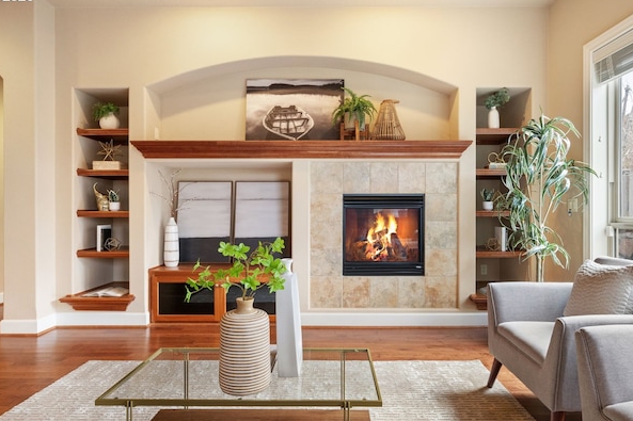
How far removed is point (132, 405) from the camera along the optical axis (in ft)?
5.33

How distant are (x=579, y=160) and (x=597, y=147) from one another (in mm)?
196

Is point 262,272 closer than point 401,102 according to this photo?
Yes

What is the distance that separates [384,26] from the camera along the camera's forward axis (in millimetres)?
3876

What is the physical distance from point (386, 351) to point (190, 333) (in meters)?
1.81

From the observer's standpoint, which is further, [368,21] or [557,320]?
[368,21]

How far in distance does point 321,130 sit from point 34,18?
2.80 meters

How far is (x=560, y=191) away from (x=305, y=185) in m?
2.18

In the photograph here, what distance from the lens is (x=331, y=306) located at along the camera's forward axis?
385 centimetres

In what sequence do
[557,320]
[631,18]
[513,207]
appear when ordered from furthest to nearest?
[513,207], [631,18], [557,320]

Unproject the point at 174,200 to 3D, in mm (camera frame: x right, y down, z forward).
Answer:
(-1521, -102, 4319)

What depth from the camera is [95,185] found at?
13.4ft

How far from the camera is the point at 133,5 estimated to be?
12.8 ft

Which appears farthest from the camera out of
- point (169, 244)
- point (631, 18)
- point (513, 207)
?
point (169, 244)

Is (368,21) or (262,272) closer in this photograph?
(262,272)

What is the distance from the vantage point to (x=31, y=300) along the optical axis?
3.69 meters

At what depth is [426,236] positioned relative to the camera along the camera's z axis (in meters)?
3.84

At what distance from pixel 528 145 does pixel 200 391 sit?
353cm

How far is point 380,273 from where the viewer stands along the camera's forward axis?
3.87 m

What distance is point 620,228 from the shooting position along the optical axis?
9.90 feet

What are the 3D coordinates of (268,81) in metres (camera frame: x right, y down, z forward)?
(-0.50, -1.35, 4.20)

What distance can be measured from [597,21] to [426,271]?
2.49 metres

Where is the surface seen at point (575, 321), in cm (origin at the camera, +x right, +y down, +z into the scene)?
(111, 48, 168)
